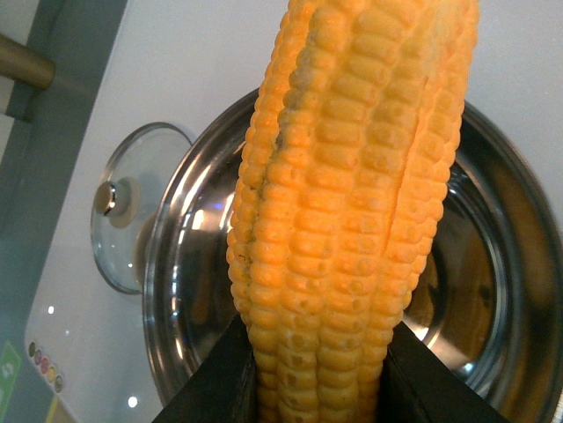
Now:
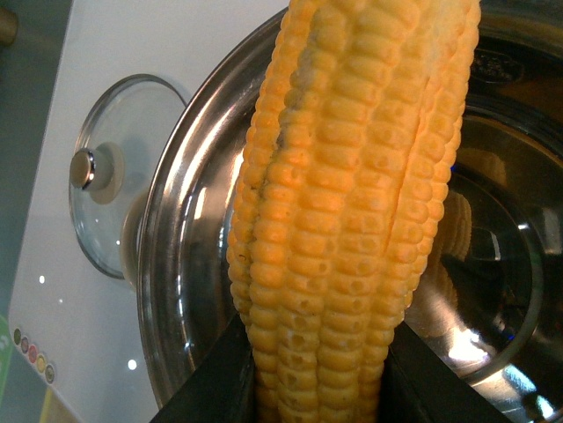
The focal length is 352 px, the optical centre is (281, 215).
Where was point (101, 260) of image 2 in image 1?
[115, 279]
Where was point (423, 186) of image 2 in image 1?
moved
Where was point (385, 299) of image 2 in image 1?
moved
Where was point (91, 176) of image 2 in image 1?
[112, 204]
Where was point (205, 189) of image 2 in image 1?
[199, 212]
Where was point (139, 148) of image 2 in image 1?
[153, 182]
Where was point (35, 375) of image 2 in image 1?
[44, 386]
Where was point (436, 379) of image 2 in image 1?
on the gripper
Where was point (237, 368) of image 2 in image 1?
on the gripper
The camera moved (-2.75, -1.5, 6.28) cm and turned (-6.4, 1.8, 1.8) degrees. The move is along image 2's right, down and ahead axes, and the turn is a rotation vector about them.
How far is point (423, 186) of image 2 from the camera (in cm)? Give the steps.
Same point in image 1: it moved, so can't triangulate
Depth ≈ 6.8 cm
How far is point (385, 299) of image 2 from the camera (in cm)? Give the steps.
Same point in image 1: it moved, so can't triangulate
Depth ≈ 6.9 cm
